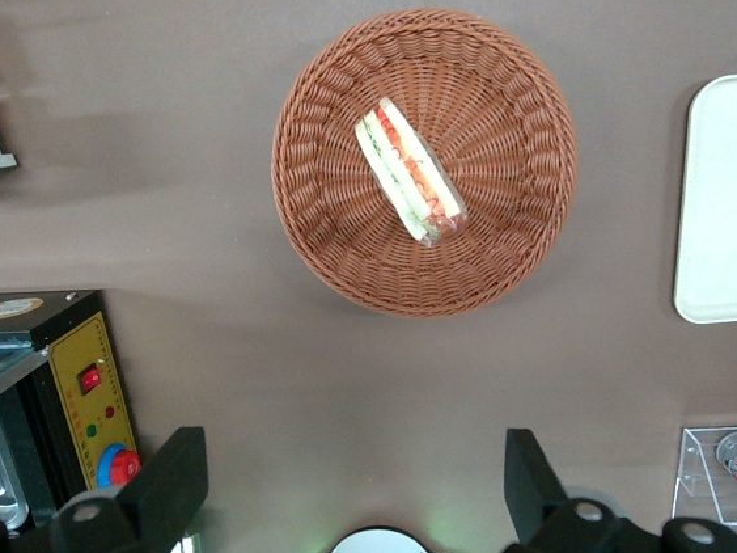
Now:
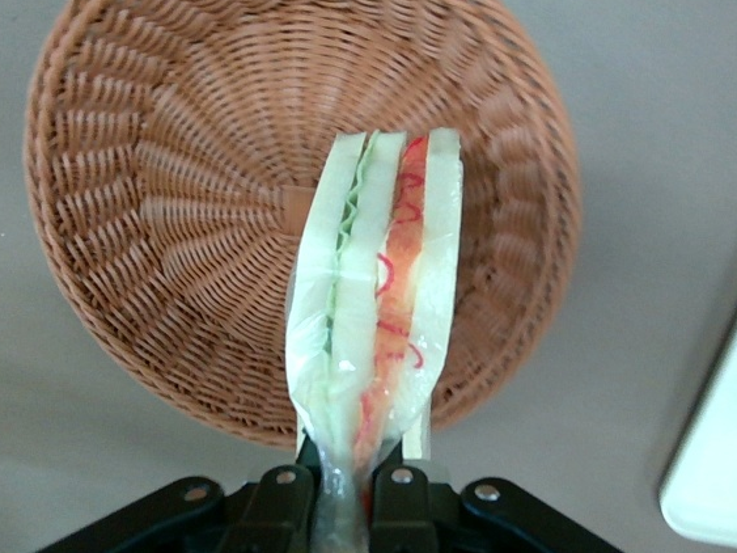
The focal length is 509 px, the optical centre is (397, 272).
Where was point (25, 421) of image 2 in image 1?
[258, 364]
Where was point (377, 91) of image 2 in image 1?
[448, 94]
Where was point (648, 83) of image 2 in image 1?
[592, 52]
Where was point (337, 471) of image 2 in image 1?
moved
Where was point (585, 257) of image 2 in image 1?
[584, 159]
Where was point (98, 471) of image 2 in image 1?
[308, 389]
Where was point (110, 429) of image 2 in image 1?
[313, 355]
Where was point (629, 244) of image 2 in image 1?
[607, 145]
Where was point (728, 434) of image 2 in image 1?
[703, 248]
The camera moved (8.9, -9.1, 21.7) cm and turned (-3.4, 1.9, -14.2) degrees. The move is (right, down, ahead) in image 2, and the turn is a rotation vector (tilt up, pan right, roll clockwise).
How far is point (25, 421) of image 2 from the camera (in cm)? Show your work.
In image 1: (258, 364)
Lens distortion: small
Corrected for the turn = (258, 364) rotated by (3.4, -1.9, 14.2) degrees = (226, 295)
Parallax in x = 226 − 25 = 201 px
Pixels from centre = 226 − 397 = -171 px
Depth = (focal length × move right − pixels from centre × move ahead) ÷ parallax = (509 × 8.9 − (-171) × 21.7) ÷ 201 = (4530.1 − (-3710.7)) ÷ 201 = 8240.8 ÷ 201 = 41.0 cm
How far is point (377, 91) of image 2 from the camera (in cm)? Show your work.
In image 1: (448, 94)
Lens distortion: small
Corrected for the turn = (448, 94) rotated by (3.4, -1.9, 14.2) degrees = (479, 77)
Parallax in x = 479 − 377 = 102 px
Pixels from centre = 479 − 397 = 82 px
Depth = (focal length × move right − pixels from centre × move ahead) ÷ parallax = (509 × 8.9 − 82 × 21.7) ÷ 102 = (4530.1 − 1779.4) ÷ 102 = 2750.7 ÷ 102 = 27.0 cm
